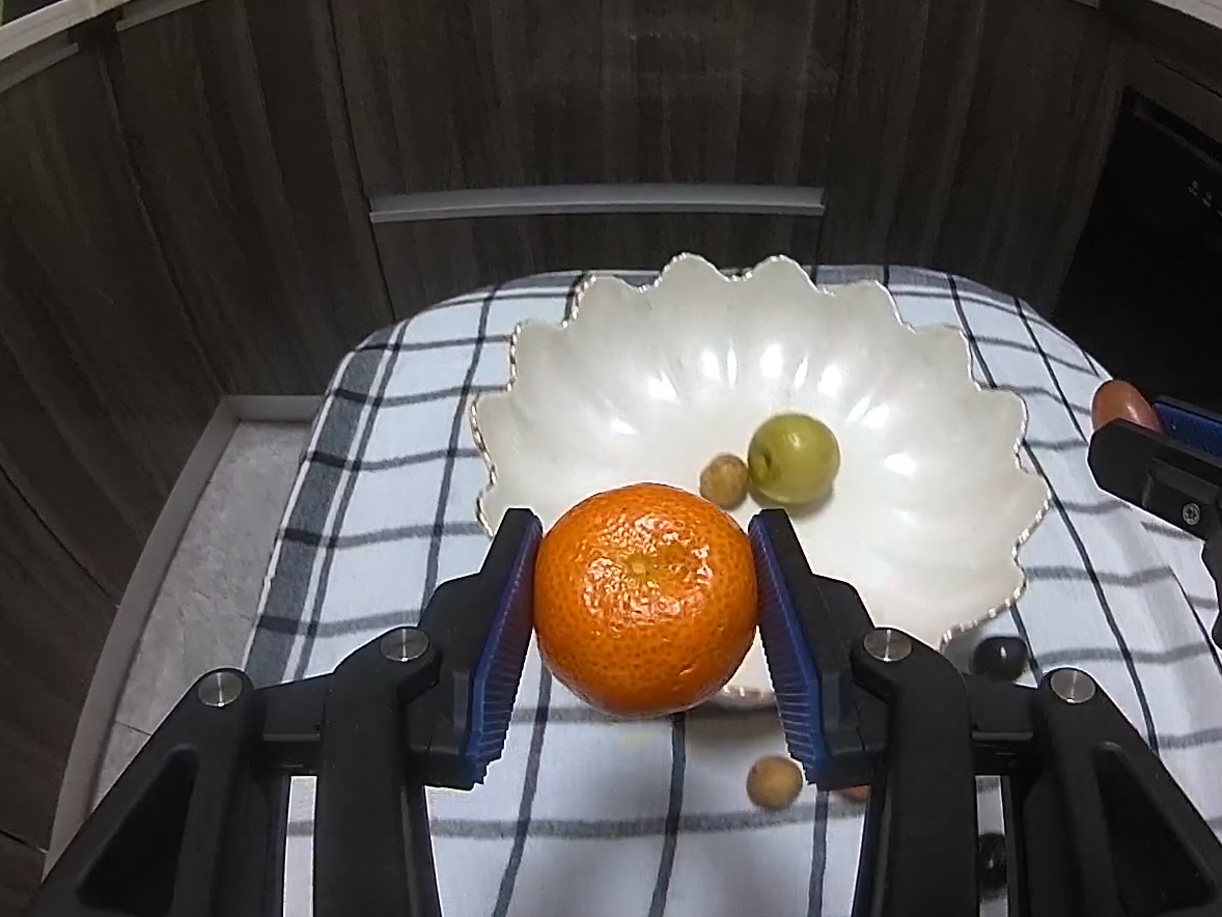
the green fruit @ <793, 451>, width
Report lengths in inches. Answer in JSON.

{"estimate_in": 1.9}

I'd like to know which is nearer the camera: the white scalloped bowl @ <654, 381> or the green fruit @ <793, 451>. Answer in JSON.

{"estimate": "green fruit"}

